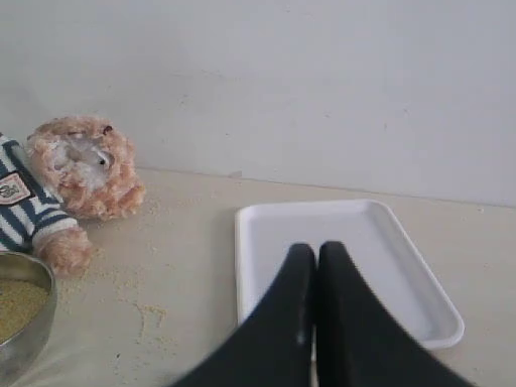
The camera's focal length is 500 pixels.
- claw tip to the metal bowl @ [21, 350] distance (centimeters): 32
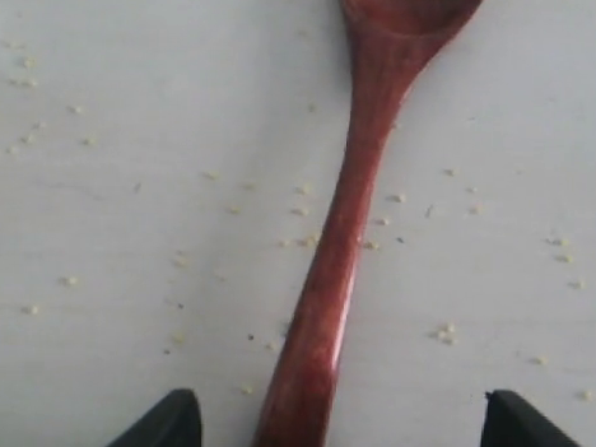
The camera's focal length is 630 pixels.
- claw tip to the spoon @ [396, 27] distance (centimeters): 11
